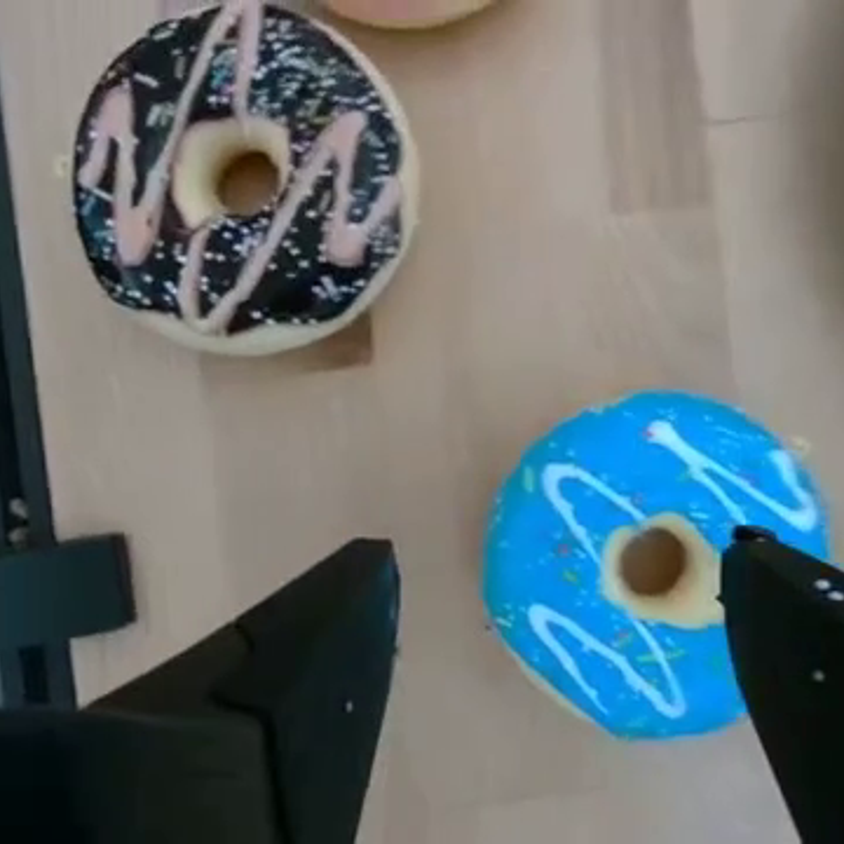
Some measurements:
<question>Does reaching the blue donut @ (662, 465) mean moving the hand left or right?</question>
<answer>Right, judging by the image.</answer>
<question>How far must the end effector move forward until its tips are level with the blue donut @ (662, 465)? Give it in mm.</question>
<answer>About 58 mm along the axis.</answer>
